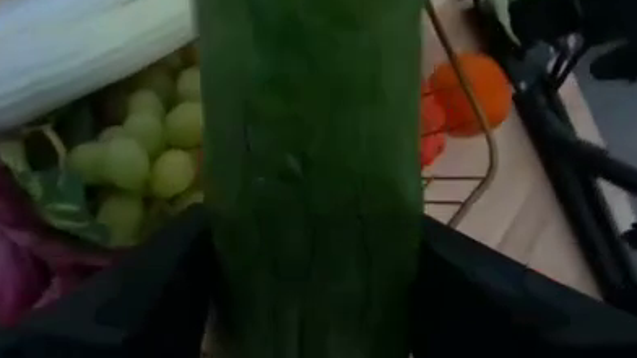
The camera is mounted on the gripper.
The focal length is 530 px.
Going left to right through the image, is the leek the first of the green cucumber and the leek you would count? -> yes
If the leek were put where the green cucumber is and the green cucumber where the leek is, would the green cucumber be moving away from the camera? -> yes
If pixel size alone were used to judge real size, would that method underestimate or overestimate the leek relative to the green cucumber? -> underestimate
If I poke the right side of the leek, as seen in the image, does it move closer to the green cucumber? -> no
